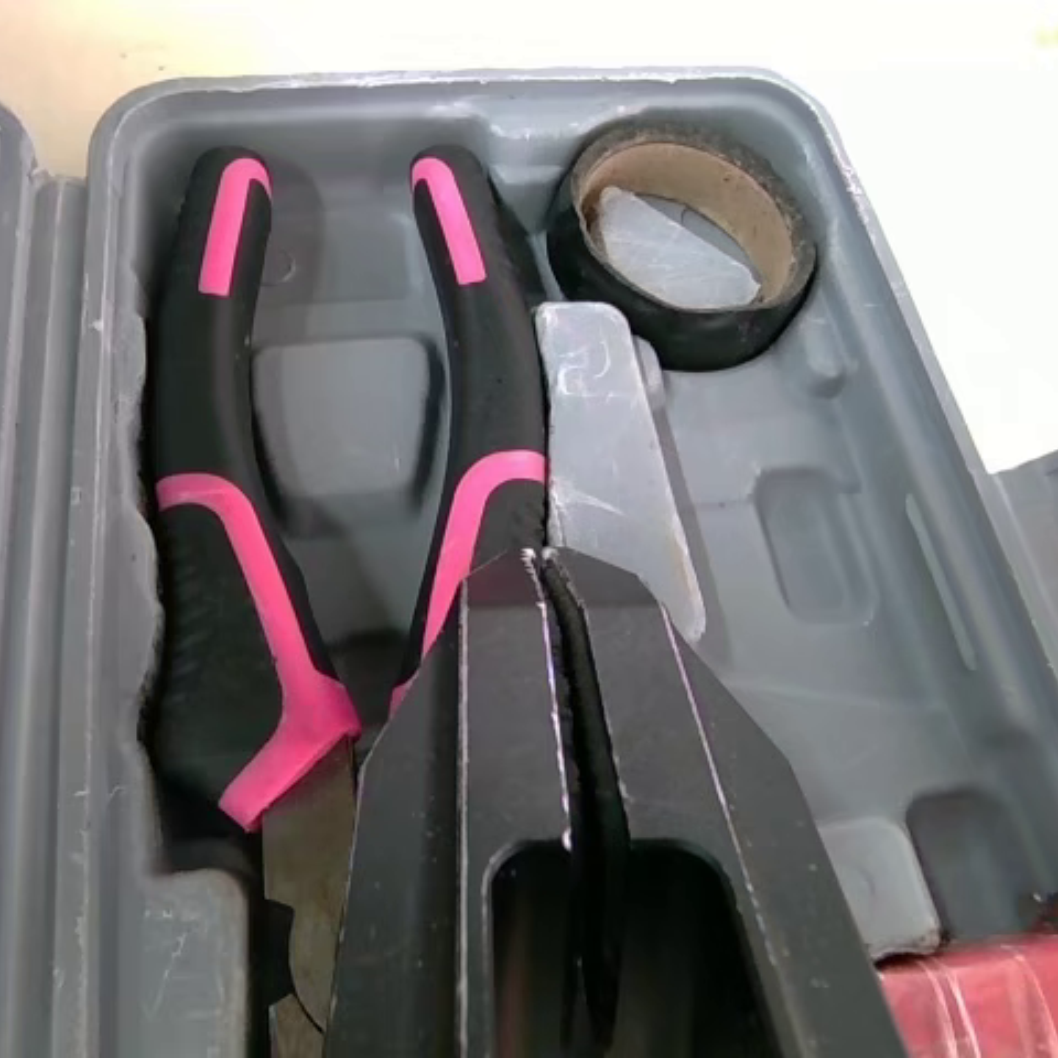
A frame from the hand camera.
Query: When handing tools across in bottom-to-top image order, which of the black tape roll at (677, 164) or the pliers at (256, 726) passes over first?
Result: the pliers
Query: To shove the pliers at (256, 726) toward the middle of the image, which side of it do you press on, left or right?
Result: left
Query: If the image is revealed gradually from the bottom up, which of the pliers at (256, 726) or the black tape roll at (677, 164) appears last?
Result: the black tape roll
Query: From the camera's view, which side of the pliers at (256, 726) should you push, left or right, to slide it away from the black tape roll at (677, 164)?
Result: right
Query: If the arm drove the camera straight at either of the black tape roll at (677, 164) or the pliers at (256, 726) at the same speed, which would leave more time to stop before impact?
Result: the black tape roll
